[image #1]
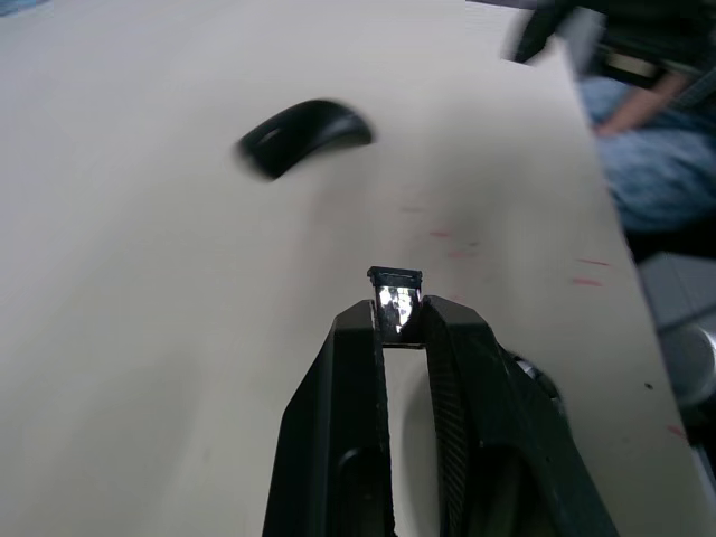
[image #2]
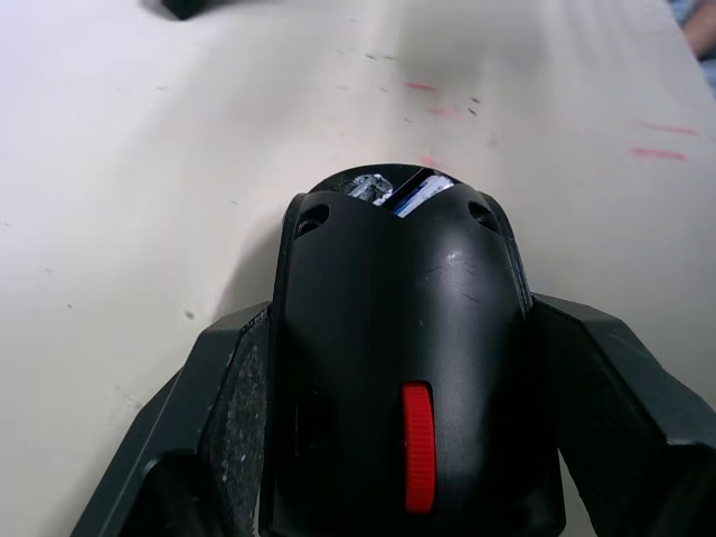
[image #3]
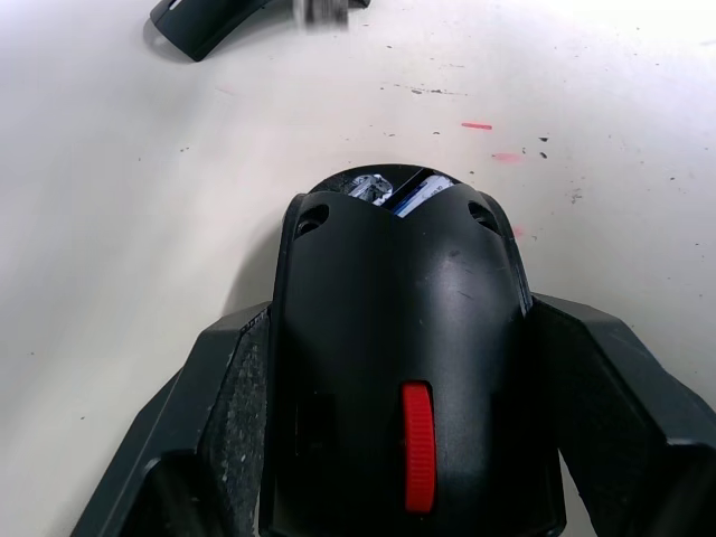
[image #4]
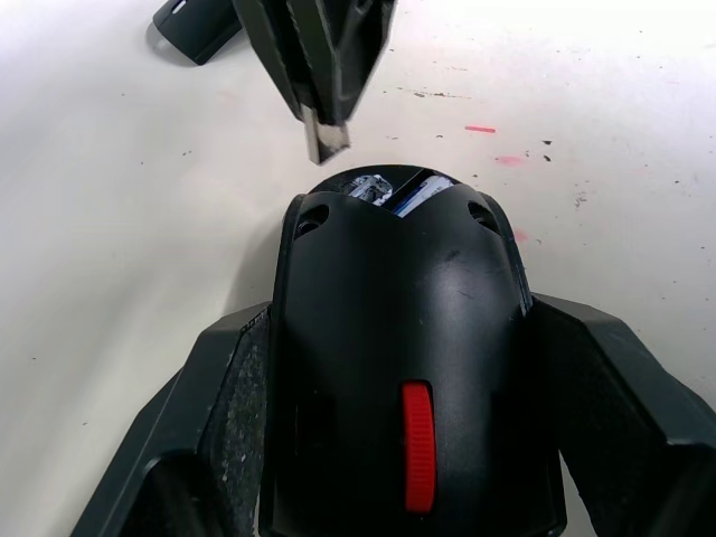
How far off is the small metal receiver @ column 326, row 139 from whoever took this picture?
4.1 inches.
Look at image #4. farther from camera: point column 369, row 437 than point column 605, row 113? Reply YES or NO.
NO.
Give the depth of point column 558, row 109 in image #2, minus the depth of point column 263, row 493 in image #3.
4.4 inches.
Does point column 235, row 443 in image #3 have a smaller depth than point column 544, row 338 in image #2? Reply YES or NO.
YES.
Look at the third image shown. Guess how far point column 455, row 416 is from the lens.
3.0 inches.
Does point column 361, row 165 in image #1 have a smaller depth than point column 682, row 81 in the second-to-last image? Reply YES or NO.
NO.
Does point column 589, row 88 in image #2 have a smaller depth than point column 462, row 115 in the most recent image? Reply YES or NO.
NO.
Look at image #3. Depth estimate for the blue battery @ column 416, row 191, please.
4.3 inches.
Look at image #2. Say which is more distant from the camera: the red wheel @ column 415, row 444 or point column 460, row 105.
Point column 460, row 105.
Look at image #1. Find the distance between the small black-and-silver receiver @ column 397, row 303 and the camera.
4.1 inches.
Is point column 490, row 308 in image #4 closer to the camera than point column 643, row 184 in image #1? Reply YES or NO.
YES.
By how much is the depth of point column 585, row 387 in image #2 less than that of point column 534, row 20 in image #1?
5.4 inches.
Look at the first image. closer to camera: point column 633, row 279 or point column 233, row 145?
Point column 633, row 279.
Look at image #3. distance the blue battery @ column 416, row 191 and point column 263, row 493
2.9 inches.
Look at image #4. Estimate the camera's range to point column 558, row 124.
6.5 inches.
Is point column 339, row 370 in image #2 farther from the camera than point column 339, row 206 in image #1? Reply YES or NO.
NO.
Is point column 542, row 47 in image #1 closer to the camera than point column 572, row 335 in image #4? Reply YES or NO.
NO.
